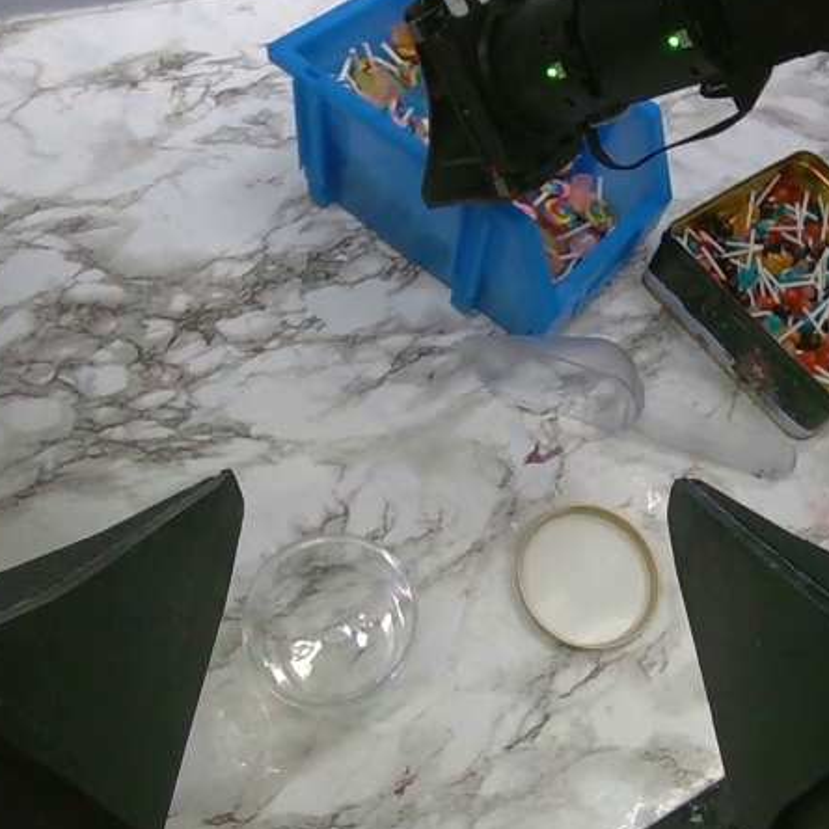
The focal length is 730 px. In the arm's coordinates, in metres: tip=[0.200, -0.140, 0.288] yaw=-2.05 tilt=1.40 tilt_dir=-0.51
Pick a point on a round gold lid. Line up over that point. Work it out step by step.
Round gold lid: at (585, 576)
Spot straight below the gripper: (395, 694)
Gap right in the picture ≈ 0.108 m
Gap up in the picture ≈ 0.068 m
Picture right, in the arm's axes = (cos(yaw), sin(yaw)) = (cos(-2.05), sin(-2.05)) = (-0.461, -0.887)
Picture up, in the arm's axes = (-sin(yaw), cos(yaw)) = (0.887, -0.461)
Move = gap right · picture right + gap up · picture up = 0.108 · (-0.461, -0.887) + 0.068 · (0.887, -0.461) = (0.011, -0.127) m
New position = tip + move = (0.200, -0.140) + (0.011, -0.127) = (0.211, -0.267) m
Distance to move = √(0.011² + (-0.127)²) = 0.127 m
Lined up to begin with (within 0.02 m)? 0.127 ≥ 0.02, so no
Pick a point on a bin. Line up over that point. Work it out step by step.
Bin: at (384, 177)
Spot straight below the gripper: (395, 694)
Gap right in the picture ≈ -0.028 m
Gap up in the picture ≈ 0.300 m
Picture right, in the arm's axes = (cos(yaw), sin(yaw)) = (cos(-2.05), sin(-2.05)) = (-0.461, -0.887)
Picture up, in the arm's axes = (-sin(yaw), cos(yaw)) = (0.887, -0.461)
Move = gap right · picture right + gap up · picture up = -0.028 · (-0.461, -0.887) + 0.300 · (0.887, -0.461) = (0.279, -0.113) m
New position = tip + move = (0.200, -0.140) + (0.279, -0.113) = (0.479, -0.253) m
Distance to move = √(0.279² + (-0.113)²) = 0.301 m
Lined up to begin with (within 0.02 m)? 0.301 ≥ 0.02, so no
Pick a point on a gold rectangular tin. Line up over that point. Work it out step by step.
Gold rectangular tin: at (714, 328)
Spot straight below the gripper: (395, 694)
Gap right in the picture ≈ 0.206 m
Gap up in the picture ≈ 0.241 m
Picture right, in the arm's axes = (cos(yaw), sin(yaw)) = (cos(-2.05), sin(-2.05)) = (-0.461, -0.887)
Picture up, in the arm's axes = (-sin(yaw), cos(yaw)) = (0.887, -0.461)
Move = gap right · picture right + gap up · picture up = 0.206 · (-0.461, -0.887) + 0.241 · (0.887, -0.461) = (0.119, -0.294) m
New position = tip + move = (0.200, -0.140) + (0.119, -0.294) = (0.319, -0.434) m
Distance to move = √(0.119² + (-0.294)²) = 0.317 m
Lined up to begin with (within 0.02 m)? 0.317 ≥ 0.02, so no
